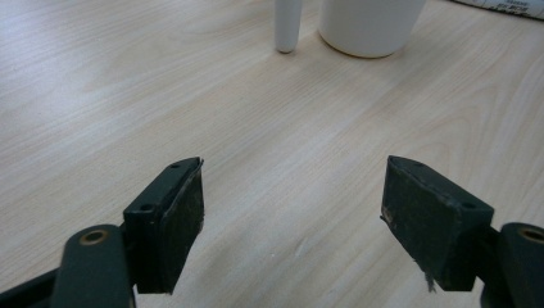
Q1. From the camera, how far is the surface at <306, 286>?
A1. Maybe 118 mm.

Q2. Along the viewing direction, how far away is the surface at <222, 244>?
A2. Roughly 127 mm.

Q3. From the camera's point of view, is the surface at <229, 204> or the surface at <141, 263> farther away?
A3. Farther: the surface at <229, 204>

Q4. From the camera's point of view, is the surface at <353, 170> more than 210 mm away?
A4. No

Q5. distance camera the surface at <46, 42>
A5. Somewhere near 208 mm.

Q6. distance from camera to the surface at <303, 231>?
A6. About 132 mm from the camera.

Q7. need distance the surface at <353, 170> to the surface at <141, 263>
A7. Around 116 mm, point to point.

